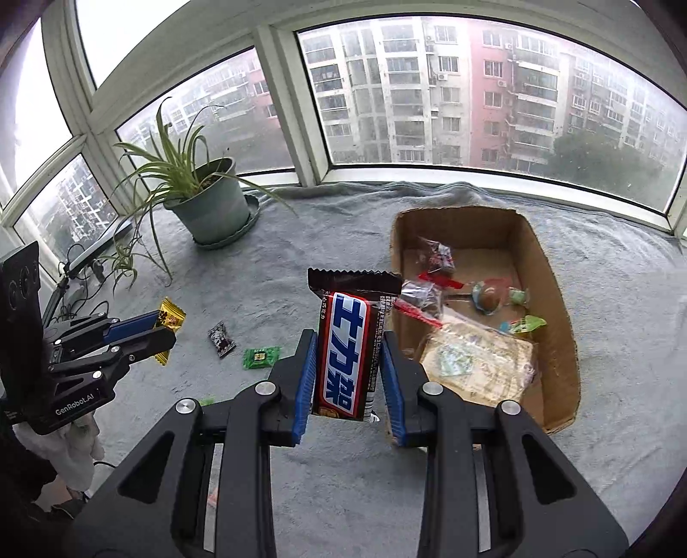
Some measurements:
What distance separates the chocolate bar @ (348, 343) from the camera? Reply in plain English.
By my estimate, the chocolate bar @ (348, 343) is 114 mm from the camera.
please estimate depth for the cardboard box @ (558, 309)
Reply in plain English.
The distance from the camera to the cardboard box @ (558, 309) is 197 mm.
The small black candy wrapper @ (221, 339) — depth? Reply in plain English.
By my estimate, the small black candy wrapper @ (221, 339) is 308 mm from the camera.
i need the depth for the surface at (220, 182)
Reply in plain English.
The estimated depth of the surface at (220, 182) from the camera is 379 mm.
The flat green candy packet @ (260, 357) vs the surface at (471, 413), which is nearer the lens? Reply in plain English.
Of the flat green candy packet @ (260, 357) and the surface at (471, 413), the lower depth value goes to the surface at (471, 413).
